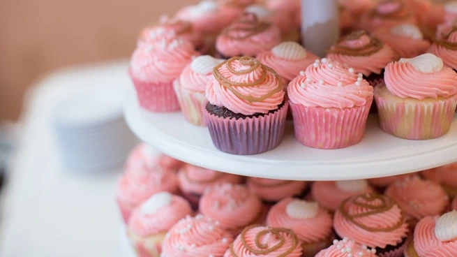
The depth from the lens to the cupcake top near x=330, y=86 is 660 mm.
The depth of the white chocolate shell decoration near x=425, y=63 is 672 mm.
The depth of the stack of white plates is 1111 mm.
